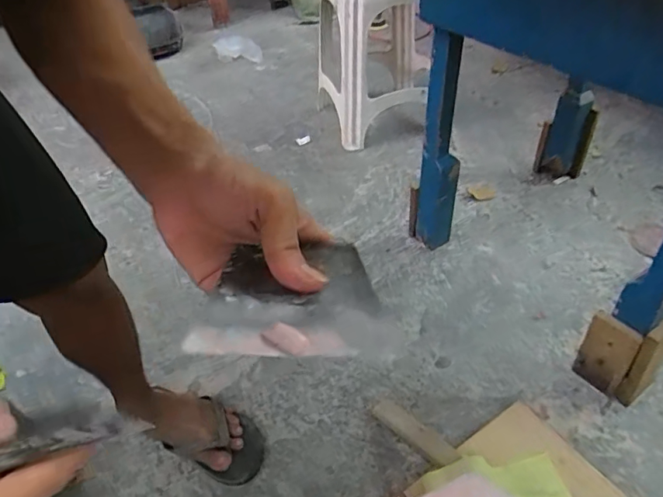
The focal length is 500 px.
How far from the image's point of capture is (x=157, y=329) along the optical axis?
107.4 centimetres

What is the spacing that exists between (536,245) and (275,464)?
78.8cm

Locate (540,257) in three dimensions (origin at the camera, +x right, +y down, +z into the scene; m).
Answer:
(0.494, 0.021, 1.184)

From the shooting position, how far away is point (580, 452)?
0.800 m

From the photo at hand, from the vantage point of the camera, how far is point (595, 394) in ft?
2.920

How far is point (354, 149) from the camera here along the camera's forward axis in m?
1.529

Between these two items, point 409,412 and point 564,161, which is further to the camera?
point 564,161

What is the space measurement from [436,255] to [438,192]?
177 millimetres

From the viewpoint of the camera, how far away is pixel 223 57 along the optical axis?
216.7 cm

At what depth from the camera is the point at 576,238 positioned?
3.903 feet

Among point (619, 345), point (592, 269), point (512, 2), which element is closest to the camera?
point (512, 2)

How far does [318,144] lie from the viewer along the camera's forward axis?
1.632 meters

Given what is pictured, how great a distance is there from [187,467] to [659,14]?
3.148 ft

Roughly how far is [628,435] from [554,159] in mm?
765

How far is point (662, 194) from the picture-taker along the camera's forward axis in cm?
137.9

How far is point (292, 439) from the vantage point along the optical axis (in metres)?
0.873

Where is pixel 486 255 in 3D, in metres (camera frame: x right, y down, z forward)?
(0.362, 0.017, 1.173)

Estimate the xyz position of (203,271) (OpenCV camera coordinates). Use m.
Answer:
(-0.080, 0.014, 0.311)

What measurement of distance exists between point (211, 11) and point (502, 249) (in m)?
1.954

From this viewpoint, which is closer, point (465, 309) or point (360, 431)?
point (360, 431)

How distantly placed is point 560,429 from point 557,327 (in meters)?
0.244

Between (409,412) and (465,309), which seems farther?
(465,309)

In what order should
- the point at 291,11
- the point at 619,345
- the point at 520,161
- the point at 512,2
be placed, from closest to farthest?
the point at 512,2
the point at 619,345
the point at 520,161
the point at 291,11
